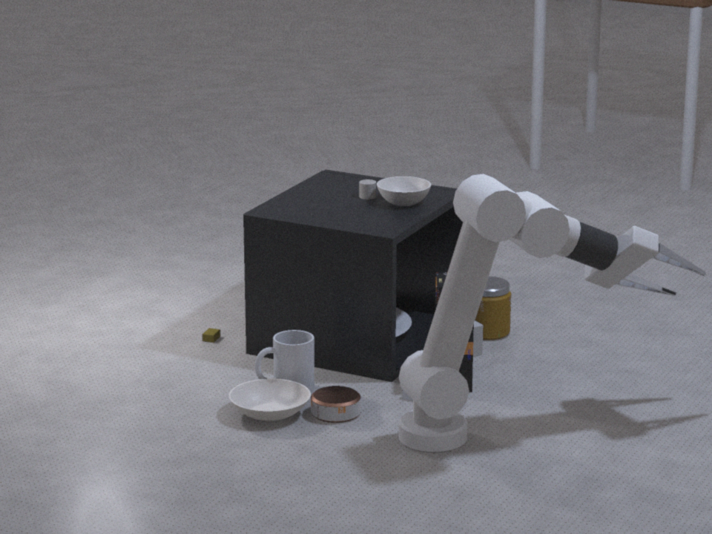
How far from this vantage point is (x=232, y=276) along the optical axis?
12.749ft

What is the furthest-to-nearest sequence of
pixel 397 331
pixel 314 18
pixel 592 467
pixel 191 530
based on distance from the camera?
pixel 314 18 → pixel 397 331 → pixel 592 467 → pixel 191 530

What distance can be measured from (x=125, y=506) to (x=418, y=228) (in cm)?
78.5

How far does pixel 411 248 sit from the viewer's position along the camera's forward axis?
3.617 metres

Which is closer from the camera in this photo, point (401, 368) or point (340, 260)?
point (401, 368)

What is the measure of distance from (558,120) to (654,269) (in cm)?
118.4

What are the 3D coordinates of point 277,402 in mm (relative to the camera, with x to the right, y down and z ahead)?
(-136, 233, 3268)

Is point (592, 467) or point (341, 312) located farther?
point (341, 312)

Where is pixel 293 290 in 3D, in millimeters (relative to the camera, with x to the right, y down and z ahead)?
(-112, 42, 3399)

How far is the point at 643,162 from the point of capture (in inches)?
183.60

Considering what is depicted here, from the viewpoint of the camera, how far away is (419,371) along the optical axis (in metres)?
3.073

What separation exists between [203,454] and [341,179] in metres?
0.740

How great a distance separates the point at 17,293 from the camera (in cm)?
379.1

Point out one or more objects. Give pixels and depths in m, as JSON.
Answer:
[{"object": "bowl", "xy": [403, 190], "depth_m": 3.498}, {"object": "can", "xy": [335, 404], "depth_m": 3.186}]

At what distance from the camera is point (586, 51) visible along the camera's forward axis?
5.800 metres

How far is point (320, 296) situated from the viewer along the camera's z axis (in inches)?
132.94

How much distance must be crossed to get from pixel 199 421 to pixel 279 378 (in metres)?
0.176

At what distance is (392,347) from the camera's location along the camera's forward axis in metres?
3.343
